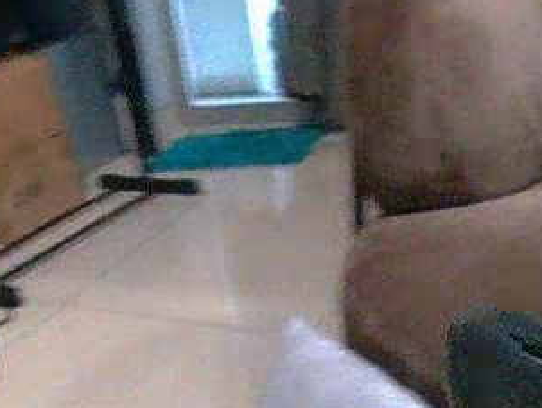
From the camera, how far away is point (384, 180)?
2.425ft

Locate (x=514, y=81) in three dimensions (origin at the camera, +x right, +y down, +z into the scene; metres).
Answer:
(0.224, -0.111, 0.736)

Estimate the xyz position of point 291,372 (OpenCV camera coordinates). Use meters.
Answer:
(0.017, 0.135, 0.579)

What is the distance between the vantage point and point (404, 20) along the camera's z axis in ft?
2.305

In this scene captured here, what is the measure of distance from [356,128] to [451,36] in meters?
0.114

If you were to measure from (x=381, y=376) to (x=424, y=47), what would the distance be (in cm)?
31.2

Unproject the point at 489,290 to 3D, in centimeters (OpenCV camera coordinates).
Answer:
(15.7, 6.4, 55.7)

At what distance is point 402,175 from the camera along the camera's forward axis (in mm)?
727

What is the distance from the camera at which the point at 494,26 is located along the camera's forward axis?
725mm

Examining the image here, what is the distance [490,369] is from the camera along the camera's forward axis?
91mm

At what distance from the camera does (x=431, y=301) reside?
0.575m

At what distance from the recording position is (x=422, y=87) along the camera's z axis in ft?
2.288

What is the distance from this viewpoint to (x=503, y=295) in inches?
21.45

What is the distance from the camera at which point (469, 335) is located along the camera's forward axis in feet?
0.320
